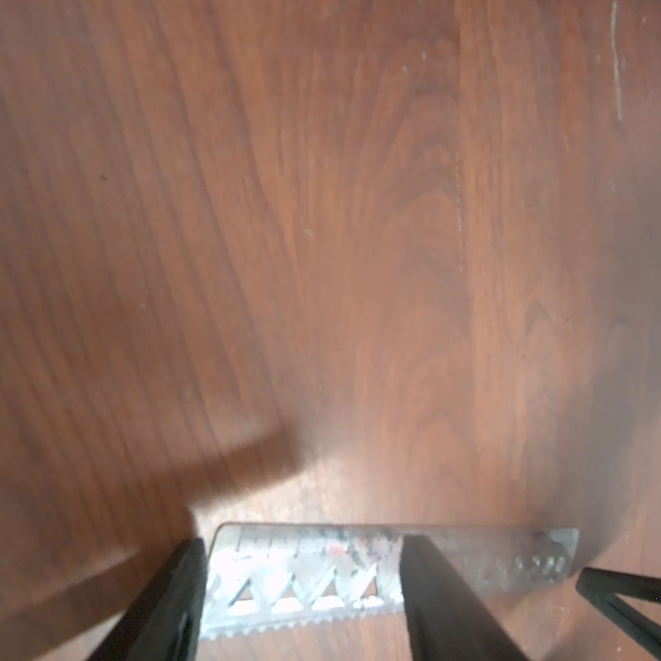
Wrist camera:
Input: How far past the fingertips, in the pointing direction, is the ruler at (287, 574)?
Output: 0.007 m
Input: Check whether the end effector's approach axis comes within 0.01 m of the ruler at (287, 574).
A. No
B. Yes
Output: A.
